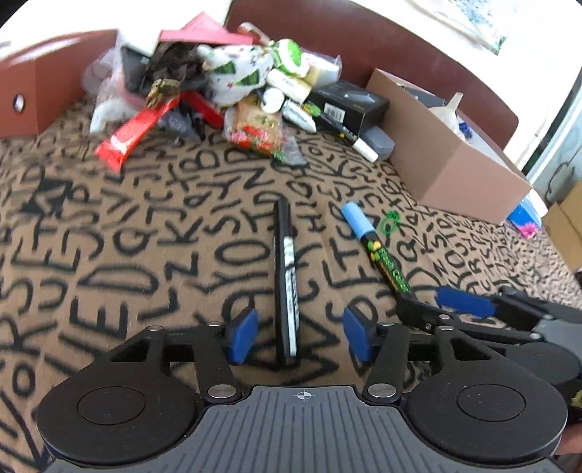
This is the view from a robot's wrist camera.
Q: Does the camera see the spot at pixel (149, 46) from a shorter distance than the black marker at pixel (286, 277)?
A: Nope.
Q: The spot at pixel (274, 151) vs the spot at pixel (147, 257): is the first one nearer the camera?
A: Nope.
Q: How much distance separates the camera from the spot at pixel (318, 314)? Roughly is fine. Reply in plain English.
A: 0.19 m, roughly.
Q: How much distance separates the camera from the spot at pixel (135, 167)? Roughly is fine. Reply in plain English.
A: Around 0.22 m.
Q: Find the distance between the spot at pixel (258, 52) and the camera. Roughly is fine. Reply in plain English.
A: Maybe 0.30 m.
